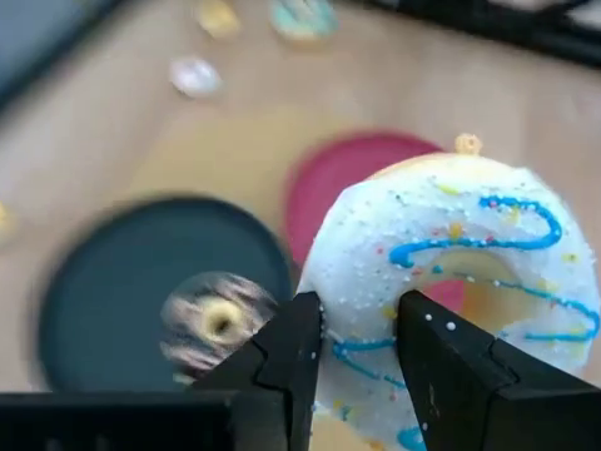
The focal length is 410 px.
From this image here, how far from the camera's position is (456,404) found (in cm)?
6.9

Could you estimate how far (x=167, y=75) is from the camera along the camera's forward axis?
19.00 inches

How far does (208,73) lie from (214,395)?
48.0 centimetres

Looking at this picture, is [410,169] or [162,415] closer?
[162,415]

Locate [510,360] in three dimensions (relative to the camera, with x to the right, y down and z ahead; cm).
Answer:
(3.4, 2.2, 6.4)

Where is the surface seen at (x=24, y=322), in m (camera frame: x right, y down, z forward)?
(-0.218, 0.077, 0.326)

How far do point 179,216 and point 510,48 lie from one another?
49.8cm

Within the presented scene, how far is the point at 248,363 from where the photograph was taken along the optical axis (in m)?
0.066

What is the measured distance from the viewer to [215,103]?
46.2cm

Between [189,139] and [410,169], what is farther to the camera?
[189,139]

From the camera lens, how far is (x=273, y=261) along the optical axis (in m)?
0.340

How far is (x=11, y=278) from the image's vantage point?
344mm

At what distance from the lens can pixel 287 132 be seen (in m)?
0.441

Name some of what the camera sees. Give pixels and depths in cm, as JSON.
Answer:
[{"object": "white-iced donut", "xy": [462, 271], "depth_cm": 10.1}]

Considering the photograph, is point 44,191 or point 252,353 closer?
point 252,353

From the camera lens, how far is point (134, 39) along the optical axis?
1.684ft

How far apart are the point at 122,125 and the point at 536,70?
0.521 m
